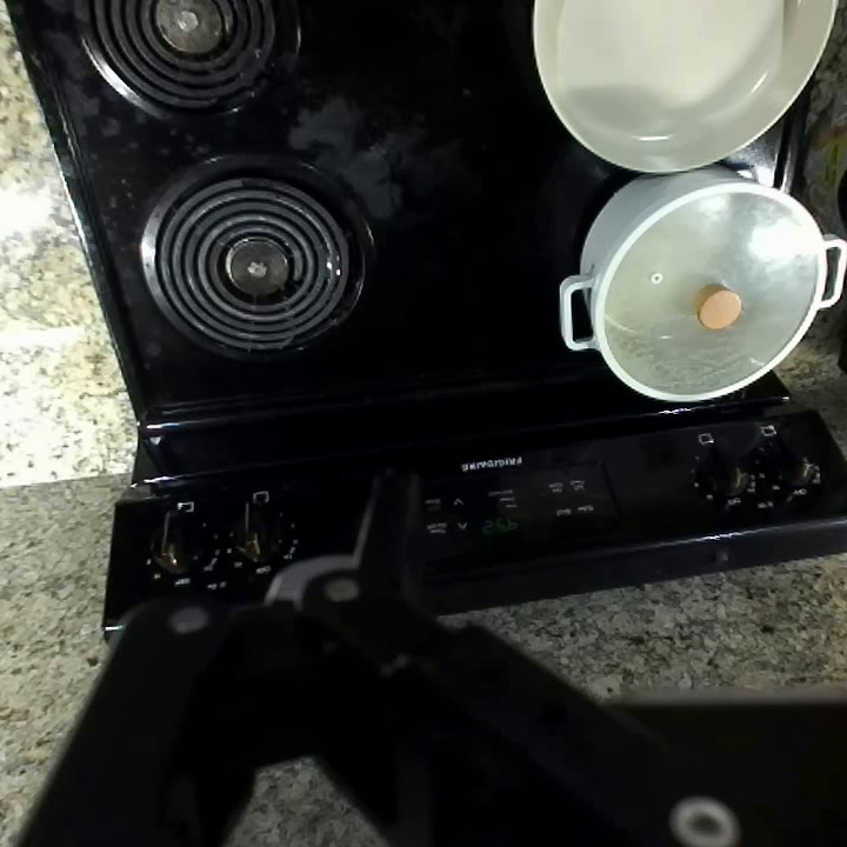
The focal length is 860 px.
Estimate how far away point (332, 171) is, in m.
0.821
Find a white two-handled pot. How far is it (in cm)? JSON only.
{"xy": [712, 266], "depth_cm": 86.3}
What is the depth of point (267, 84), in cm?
76.8
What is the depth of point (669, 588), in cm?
91.6
